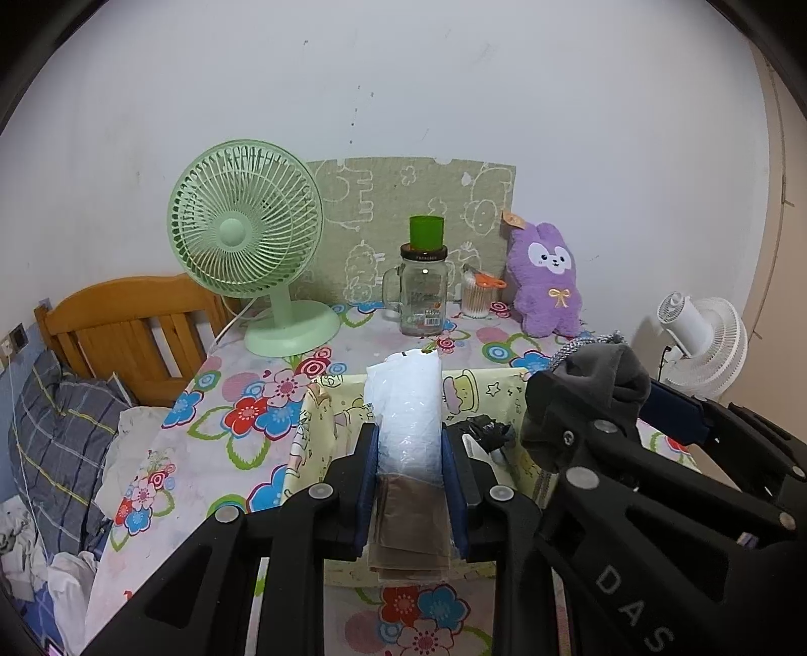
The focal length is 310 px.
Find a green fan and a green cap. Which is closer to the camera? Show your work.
Green fan: at (245, 210), depth ≈ 30.0 cm
Green cap: at (424, 228), depth ≈ 42.9 cm
Depths: 30.0 < 42.9
Answer: green fan
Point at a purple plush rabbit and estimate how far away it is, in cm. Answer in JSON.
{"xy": [548, 304], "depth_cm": 49.0}
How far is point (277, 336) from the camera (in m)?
0.478
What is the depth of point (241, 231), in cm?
30.9
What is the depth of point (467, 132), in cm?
45.2
